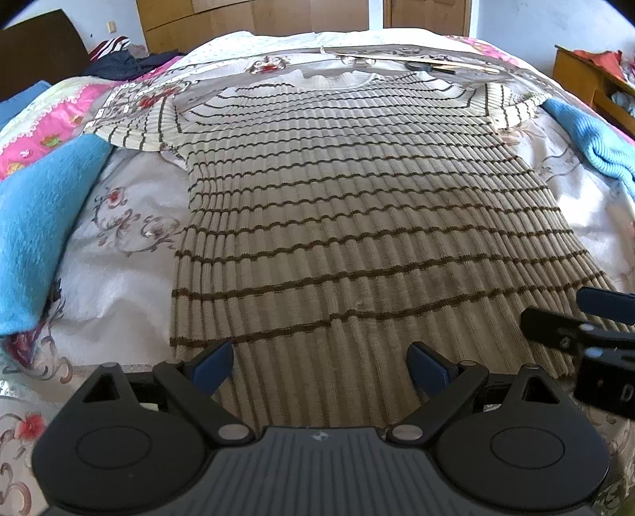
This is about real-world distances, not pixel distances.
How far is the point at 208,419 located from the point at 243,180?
0.734 ft

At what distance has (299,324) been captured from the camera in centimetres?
16.3

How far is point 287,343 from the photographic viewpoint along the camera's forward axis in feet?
0.515

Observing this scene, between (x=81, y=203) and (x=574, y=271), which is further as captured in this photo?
(x=81, y=203)

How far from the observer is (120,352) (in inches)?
6.30

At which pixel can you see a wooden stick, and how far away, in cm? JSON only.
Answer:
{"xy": [417, 60], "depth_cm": 55.8}

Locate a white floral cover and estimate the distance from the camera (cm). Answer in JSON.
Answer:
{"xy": [119, 254], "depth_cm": 21.1}

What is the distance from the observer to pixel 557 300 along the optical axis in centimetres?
15.9

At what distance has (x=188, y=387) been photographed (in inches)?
2.98

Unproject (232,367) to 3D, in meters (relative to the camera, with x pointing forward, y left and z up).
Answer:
(0.138, 0.044, -0.045)

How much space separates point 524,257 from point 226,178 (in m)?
0.259

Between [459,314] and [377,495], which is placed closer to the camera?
[377,495]

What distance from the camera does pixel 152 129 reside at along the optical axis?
296 mm

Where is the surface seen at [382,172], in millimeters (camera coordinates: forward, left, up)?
(243, -54, 90)

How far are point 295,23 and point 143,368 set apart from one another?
7.492ft

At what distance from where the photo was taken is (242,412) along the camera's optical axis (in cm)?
13.5

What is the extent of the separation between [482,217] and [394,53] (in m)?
0.679

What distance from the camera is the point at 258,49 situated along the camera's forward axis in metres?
0.746

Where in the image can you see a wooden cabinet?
[595, 87]

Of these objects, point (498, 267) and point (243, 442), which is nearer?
point (243, 442)
